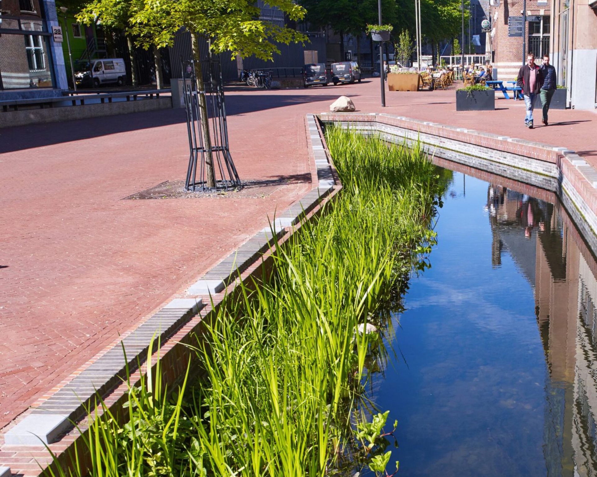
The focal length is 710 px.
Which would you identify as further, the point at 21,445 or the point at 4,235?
the point at 4,235

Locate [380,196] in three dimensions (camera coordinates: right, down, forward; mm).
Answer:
(918, -467, 7891)

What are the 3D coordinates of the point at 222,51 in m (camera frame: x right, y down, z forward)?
(-1.00, -2.46, 9.29)

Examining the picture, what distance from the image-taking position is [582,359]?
5285 millimetres

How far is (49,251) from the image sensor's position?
6.99 metres

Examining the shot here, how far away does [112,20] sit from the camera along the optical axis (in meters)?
9.60

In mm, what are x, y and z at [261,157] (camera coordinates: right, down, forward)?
(-717, -1556, 13625)

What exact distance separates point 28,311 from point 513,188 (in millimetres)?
8722

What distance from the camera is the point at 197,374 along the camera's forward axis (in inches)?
180

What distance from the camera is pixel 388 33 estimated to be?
22125mm

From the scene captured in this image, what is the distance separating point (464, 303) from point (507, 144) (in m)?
6.92

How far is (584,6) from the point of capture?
20125mm

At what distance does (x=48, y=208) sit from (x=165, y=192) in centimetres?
167

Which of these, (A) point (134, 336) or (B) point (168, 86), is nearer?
(A) point (134, 336)

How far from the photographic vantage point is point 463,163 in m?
14.4

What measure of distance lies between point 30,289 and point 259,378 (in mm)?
2736

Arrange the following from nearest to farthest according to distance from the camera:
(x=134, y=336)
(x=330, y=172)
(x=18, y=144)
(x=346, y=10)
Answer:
(x=134, y=336), (x=330, y=172), (x=18, y=144), (x=346, y=10)

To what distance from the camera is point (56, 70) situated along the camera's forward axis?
3072cm

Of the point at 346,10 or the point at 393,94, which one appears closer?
the point at 393,94

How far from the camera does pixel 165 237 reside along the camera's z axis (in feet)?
24.3

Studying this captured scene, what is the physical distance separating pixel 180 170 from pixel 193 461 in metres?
9.54

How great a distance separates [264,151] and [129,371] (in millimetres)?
11208

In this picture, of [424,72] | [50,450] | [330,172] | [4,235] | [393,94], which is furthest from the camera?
[424,72]
